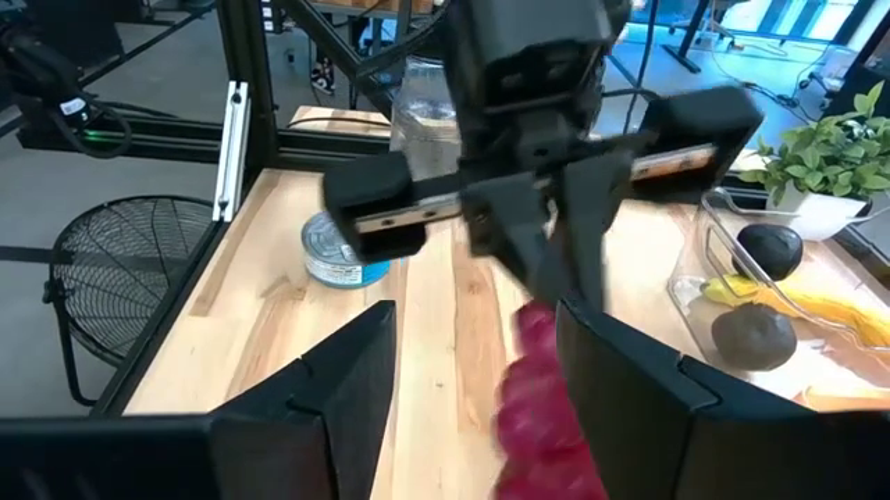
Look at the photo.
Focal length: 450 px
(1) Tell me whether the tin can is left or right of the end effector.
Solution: left
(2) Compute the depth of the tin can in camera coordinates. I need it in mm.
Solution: 402 mm
